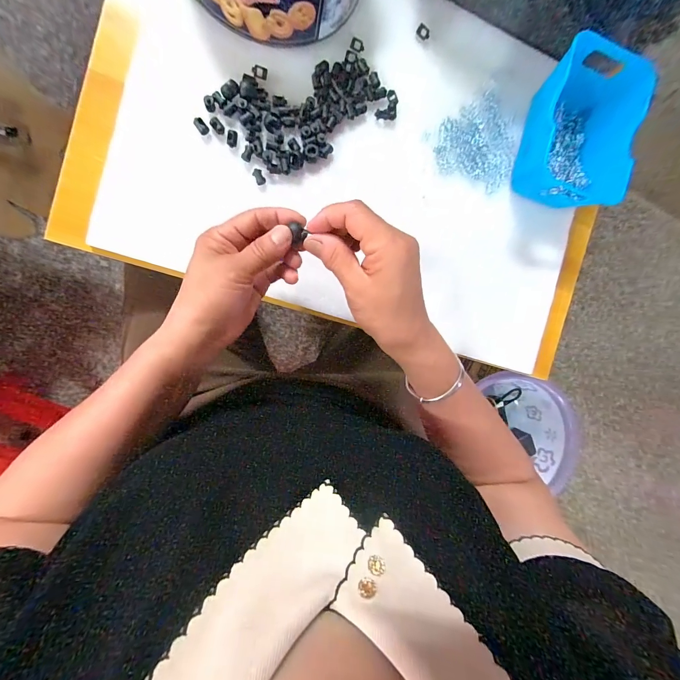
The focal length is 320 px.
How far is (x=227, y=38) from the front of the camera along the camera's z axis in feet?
1.00

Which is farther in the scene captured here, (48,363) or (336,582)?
(48,363)

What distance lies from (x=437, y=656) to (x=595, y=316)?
1145 millimetres

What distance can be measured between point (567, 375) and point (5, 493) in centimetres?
123.9

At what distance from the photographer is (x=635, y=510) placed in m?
1.10

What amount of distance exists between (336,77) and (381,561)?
1.388ft

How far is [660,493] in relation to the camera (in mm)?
1070

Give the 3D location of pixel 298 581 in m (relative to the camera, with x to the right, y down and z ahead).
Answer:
(-0.021, 0.120, 0.156)

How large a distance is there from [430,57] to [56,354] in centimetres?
98.0

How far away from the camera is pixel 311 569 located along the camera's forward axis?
0.531 feet

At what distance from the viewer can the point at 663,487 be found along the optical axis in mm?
1066

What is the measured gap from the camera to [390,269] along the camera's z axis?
0.707ft

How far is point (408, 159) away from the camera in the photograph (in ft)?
1.17

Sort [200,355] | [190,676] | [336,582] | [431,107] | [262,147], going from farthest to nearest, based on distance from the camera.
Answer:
[431,107], [262,147], [200,355], [336,582], [190,676]

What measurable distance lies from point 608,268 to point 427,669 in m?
1.27

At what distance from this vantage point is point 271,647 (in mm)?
133

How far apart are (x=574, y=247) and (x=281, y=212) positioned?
0.39 m

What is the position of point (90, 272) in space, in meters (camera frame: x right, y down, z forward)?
(-0.623, -0.169, 0.786)

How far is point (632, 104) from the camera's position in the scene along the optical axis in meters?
0.33

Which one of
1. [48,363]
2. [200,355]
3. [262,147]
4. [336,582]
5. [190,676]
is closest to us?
[190,676]

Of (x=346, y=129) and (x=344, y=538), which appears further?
(x=346, y=129)

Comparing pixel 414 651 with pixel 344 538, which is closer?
pixel 414 651

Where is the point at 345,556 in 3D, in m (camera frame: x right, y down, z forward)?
(0.003, 0.117, 0.170)
